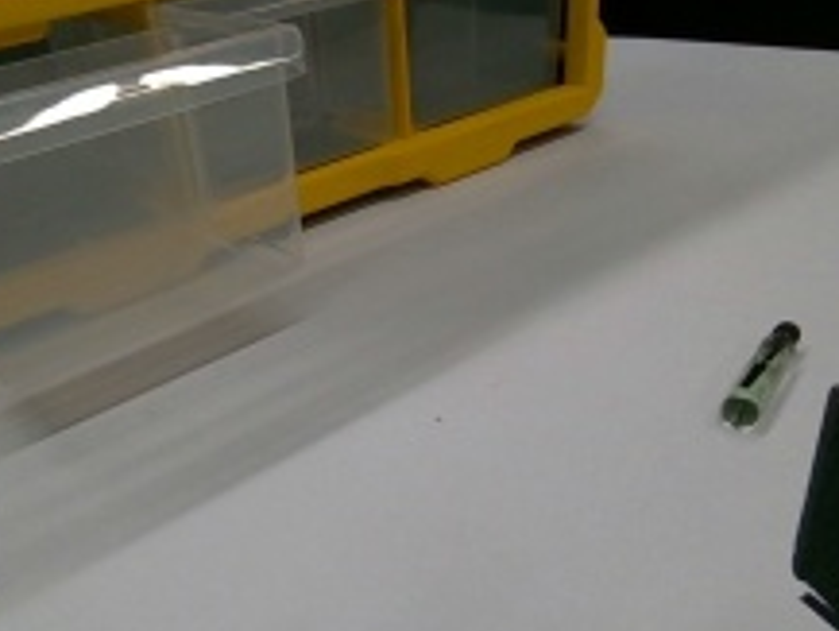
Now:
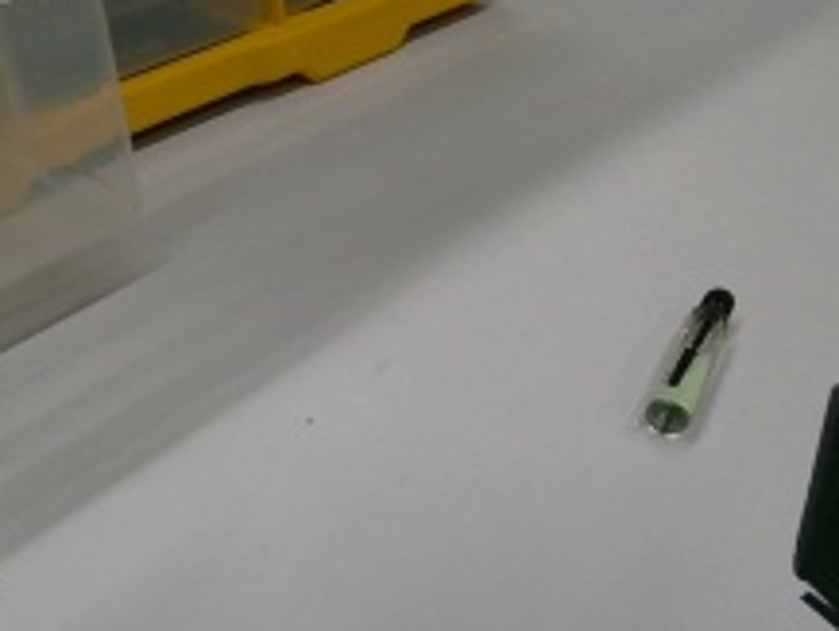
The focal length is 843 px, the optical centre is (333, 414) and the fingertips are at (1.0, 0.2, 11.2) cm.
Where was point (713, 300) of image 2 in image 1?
[781, 331]
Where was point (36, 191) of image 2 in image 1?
[215, 261]
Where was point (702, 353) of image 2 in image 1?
[771, 367]
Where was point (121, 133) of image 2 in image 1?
[295, 214]
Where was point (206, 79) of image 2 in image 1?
[347, 180]
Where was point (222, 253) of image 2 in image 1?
[363, 307]
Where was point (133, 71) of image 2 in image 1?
[300, 168]
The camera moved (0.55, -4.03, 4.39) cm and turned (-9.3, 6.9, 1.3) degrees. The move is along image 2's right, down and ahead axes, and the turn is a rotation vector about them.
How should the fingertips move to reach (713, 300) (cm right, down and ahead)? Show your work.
In image 1: (781, 331)
Lens distortion: small
Corrected for the turn = (781, 331) rotated by (9.3, -6.9, -1.3) degrees = (665, 189)
Shift in y = 189 - 300 = -111 px
Pixels from centre = 189 - 414 = -225 px
Depth = (focal length * move down - pixels from centre * move ahead) / shift = (843 * (-4.03) - (-225) * 4.39) / (-111) = (-3397.29 - (-987.75)) / (-111) = -2409.54 / (-111) = 21.7 cm
Right of the camera = (x - centre x) * depth / focal length = (713 - 333) * 21.7 / 843 = 9.8 cm
Down from the camera = (y - centre y) * depth / focal length = (300 - 414) * 21.7 / 843 = -2.9 cm
Offset = (right, down, depth) - fingertips = (9.8, -2.9, 21.7) - (1.0, 0.2, 11.2) = (8.8, -3.1, 10.5) cm
Would the fingertips close on that exact spot? no
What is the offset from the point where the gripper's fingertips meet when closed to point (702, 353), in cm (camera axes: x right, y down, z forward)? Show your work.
In image 1: (771, 367)
Lens distortion: small
Corrected for the turn = (771, 367) rotated by (9.3, -6.9, -1.3) degrees = (655, 225)
Shift in y = 225 - 353 = -128 px
Pixels from centre = 225 - 414 = -189 px
Depth = (focal length * move down - pixels from centre * move ahead) / shift = (843 * (-4.03) - (-189) * 4.39) / (-128) = (-3397.29 - (-829.71)) / (-128) = -2567.58 / (-128) = 20.1 cm
Right of the camera = (x - centre x) * depth / focal length = (702 - 333) * 20.1 / 843 = 8.8 cm
Down from the camera = (y - centre y) * depth / focal length = (353 - 414) * 20.1 / 843 = -1.5 cm
Offset = (right, down, depth) - fingertips = (8.8, -1.5, 20.1) - (1.0, 0.2, 11.2) = (7.8, -1.7, 8.9) cm
Would the fingertips close on that exact spot? no
